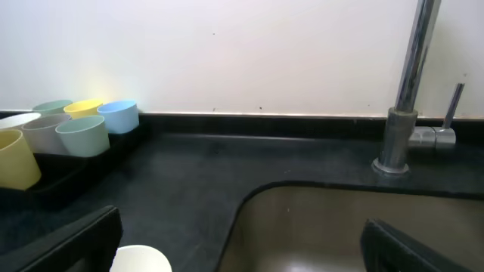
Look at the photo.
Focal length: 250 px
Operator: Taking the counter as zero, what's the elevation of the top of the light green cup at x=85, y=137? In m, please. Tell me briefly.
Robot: Its top is 0.085 meters up.
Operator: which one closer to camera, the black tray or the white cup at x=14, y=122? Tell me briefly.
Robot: The black tray, it seems.
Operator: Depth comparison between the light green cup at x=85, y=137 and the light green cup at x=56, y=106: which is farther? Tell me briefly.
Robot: I'd go with the light green cup at x=56, y=106.
